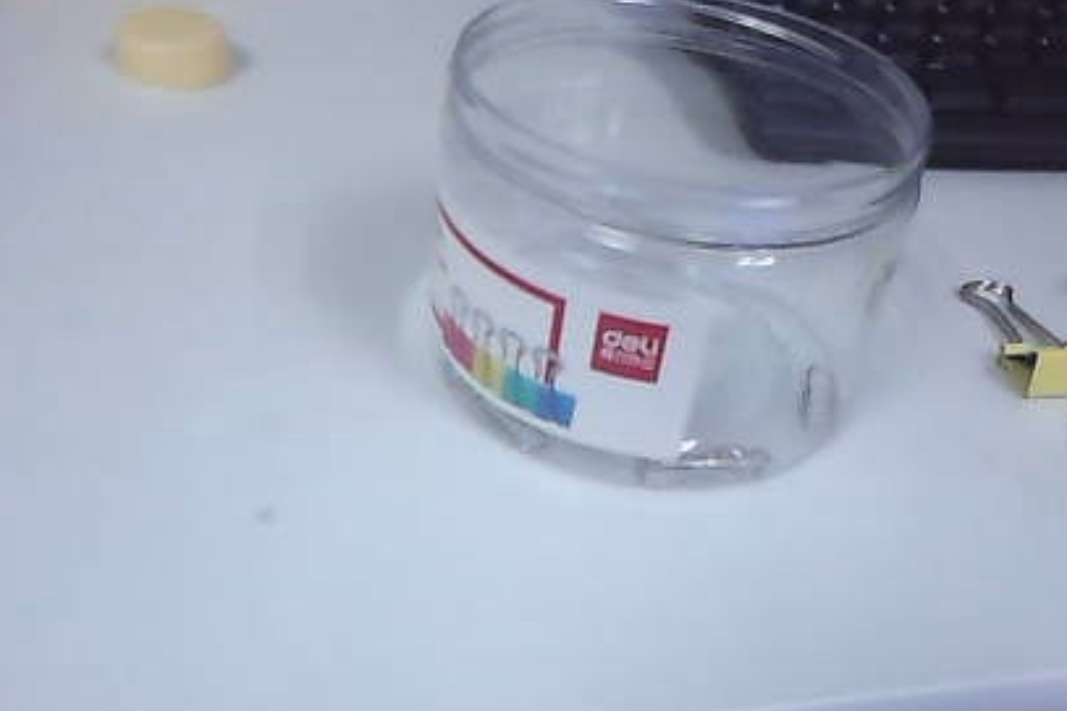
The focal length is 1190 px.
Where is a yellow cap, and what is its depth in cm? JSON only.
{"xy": [166, 48], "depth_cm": 35.5}
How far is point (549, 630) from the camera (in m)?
0.214
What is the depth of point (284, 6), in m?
0.412
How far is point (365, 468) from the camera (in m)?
0.241
